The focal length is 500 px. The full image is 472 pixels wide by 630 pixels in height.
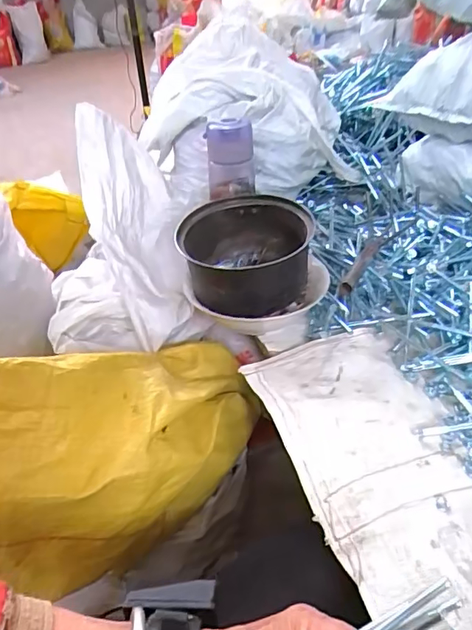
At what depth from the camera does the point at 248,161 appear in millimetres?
746

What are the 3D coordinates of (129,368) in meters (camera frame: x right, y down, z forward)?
(-0.125, 0.063, 0.583)

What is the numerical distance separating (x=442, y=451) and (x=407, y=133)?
826 millimetres

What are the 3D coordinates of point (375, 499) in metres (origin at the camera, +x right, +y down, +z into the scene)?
(0.124, 0.164, 0.441)

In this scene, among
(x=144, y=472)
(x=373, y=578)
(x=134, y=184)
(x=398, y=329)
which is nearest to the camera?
(x=373, y=578)

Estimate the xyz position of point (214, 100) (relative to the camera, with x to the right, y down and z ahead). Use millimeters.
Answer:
(-35, -355, 821)

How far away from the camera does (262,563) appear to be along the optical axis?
0.444 meters

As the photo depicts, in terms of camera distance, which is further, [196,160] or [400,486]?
[196,160]

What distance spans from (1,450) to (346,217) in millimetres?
677

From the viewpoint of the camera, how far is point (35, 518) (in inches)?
19.27

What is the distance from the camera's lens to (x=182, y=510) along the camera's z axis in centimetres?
61.4

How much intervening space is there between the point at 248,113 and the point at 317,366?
442 mm

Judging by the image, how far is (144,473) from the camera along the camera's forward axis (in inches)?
20.39

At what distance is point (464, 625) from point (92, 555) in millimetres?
368

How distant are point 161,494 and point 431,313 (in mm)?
408

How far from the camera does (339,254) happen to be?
2.397 feet

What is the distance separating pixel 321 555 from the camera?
0.434m

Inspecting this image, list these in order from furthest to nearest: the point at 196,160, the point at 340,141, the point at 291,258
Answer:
the point at 340,141, the point at 196,160, the point at 291,258

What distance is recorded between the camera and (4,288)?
606 mm

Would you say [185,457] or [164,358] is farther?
[164,358]

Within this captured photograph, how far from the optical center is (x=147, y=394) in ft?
1.849

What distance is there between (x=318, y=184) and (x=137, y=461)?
73.5 cm

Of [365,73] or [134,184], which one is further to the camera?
[365,73]
